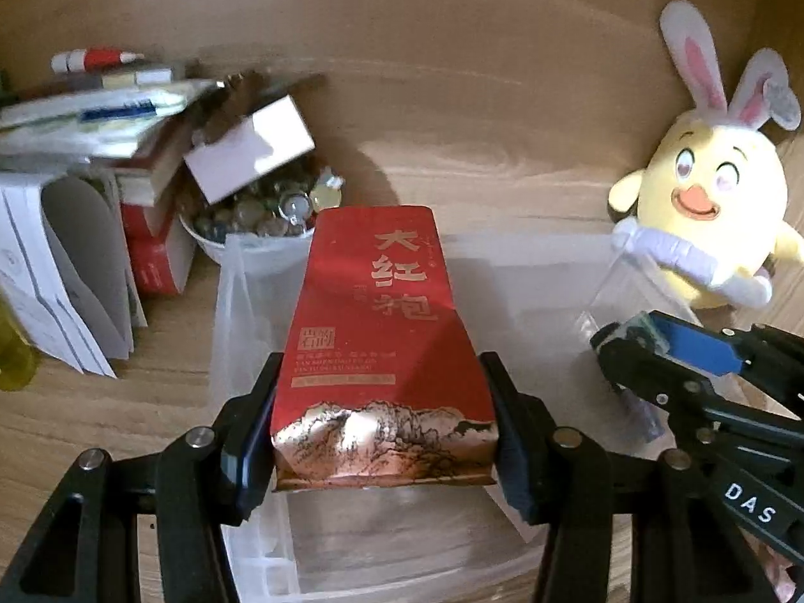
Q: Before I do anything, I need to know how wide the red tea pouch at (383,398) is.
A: I'd say 5 centimeters.
